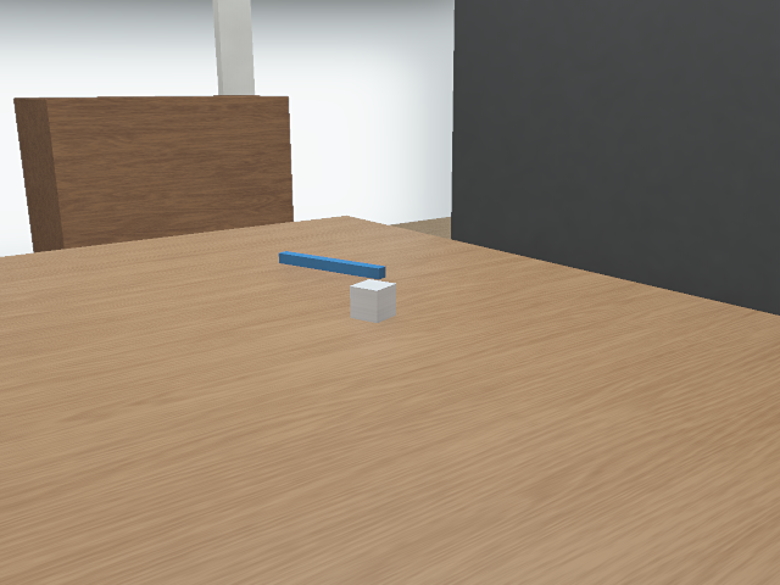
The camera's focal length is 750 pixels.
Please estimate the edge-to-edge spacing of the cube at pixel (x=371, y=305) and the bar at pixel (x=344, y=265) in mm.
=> approximately 112 mm
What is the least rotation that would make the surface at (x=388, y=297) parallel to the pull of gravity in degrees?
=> approximately 0 degrees
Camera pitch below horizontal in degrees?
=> approximately 15 degrees
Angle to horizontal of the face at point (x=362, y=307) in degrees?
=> approximately 90 degrees
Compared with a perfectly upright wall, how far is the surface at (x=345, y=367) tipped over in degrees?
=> approximately 90 degrees
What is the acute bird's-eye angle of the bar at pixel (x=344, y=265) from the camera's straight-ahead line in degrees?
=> approximately 55 degrees
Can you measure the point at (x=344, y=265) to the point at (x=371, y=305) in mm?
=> approximately 178 mm
